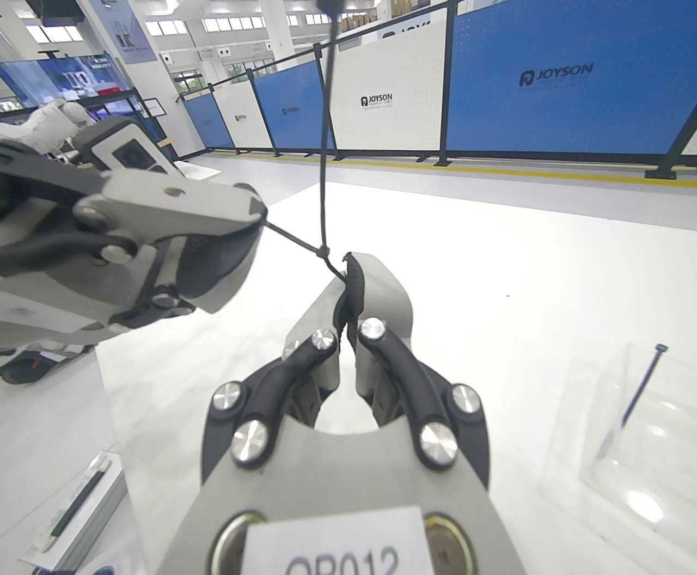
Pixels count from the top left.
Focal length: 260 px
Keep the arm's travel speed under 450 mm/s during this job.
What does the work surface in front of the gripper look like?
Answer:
It is a plain, smooth white surface.
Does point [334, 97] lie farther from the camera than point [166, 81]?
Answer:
Nope.
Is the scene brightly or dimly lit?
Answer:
The scene is brightly lit.
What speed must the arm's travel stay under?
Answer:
The arm's travel must stay under 450 mm/s.
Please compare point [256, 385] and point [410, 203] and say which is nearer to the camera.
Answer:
Point [256, 385].
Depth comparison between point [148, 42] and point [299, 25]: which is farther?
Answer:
Point [299, 25].
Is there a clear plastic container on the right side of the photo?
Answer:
Yes, there is.
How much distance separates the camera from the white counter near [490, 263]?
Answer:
Around 0.33m.
